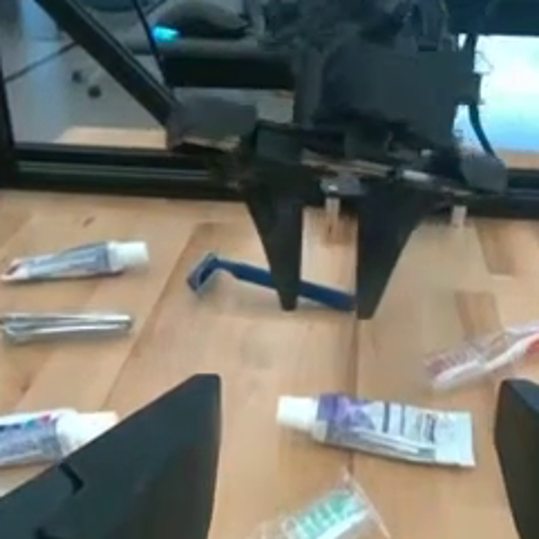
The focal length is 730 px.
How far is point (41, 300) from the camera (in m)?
0.490
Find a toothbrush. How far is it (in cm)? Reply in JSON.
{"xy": [334, 522], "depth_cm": 31.3}
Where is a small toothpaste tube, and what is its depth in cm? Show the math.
Location: (379, 428)
Endpoints: (279, 414), (473, 442)
Apparent size = sqrt((473 - 279)**2 + (442 - 414)**2) = 196 px
Actual size ~ 10.0 cm
Depth = focal length * actual size / apparent size = 730 * 10.0 / 196 = 37.2 cm
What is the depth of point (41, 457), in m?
0.353
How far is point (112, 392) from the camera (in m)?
0.408
